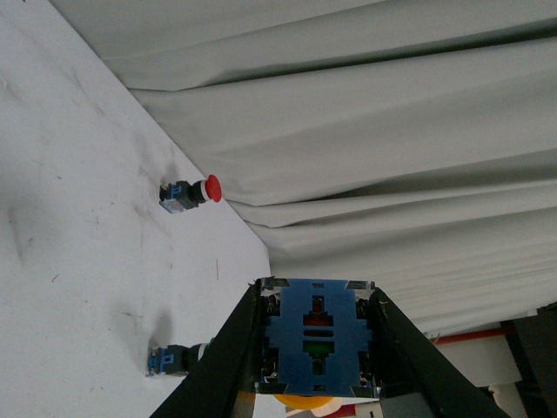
Not the pixel distance, the real one: how far is the spot at (116, 273) from the spot at (97, 68)? Tell me briefly.
Looks like 22.5 cm.
Estimate depth: the spot at (97, 68). Tell me briefly.
Roughly 37.9 cm from the viewpoint.
Answer this for the image: the spot at (116, 273) closer to the camera than the spot at (180, 250)?
yes
Which object, the spot at (291, 397) or the spot at (14, 284), has more distance to the camera? Answer in a sentence.
The spot at (14, 284) is further.
What's the depth to the spot at (154, 45)? Tell me briefly.
Maybe 35.4 cm.
the depth at the spot at (350, 21)? Tell me briefly.
33.4 cm or so.
